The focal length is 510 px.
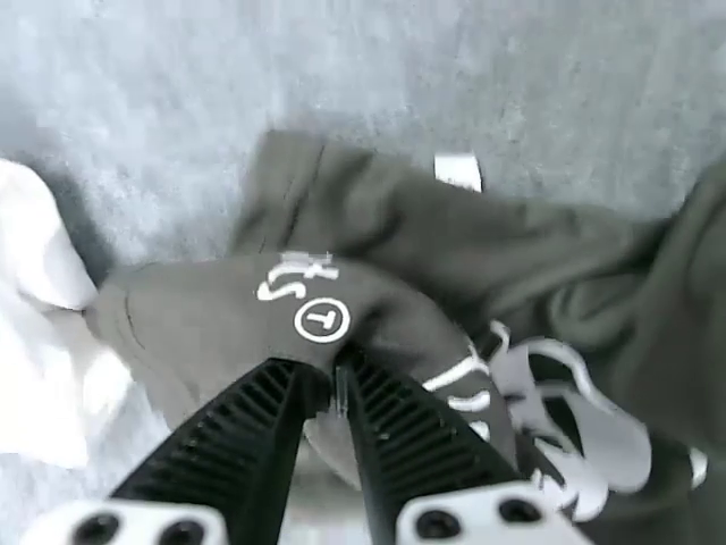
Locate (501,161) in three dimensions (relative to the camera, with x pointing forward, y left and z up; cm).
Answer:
(17.6, -5.2, 3.6)

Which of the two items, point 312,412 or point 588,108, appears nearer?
point 312,412

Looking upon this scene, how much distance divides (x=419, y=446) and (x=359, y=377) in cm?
2.7

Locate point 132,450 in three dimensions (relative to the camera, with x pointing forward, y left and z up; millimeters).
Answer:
(207, 87, -73)

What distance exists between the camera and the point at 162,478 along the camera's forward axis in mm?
85

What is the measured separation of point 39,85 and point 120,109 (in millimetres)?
29

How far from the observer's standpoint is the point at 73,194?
185mm

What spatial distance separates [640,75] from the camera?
6.57 inches

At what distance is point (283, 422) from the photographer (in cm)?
10.4

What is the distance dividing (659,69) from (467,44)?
62 mm

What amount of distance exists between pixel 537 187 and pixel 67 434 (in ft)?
0.64

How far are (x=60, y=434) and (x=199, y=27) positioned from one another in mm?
157

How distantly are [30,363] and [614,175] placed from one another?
215 millimetres

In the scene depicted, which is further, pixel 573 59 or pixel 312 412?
pixel 573 59

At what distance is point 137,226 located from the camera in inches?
7.35

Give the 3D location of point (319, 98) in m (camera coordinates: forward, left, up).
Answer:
(0.174, 0.010, 0.057)

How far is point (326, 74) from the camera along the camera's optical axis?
17.3 cm

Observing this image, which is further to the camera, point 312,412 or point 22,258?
point 22,258

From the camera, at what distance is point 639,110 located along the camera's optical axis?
169 mm

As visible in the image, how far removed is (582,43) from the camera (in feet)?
0.55

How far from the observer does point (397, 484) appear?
0.279 ft
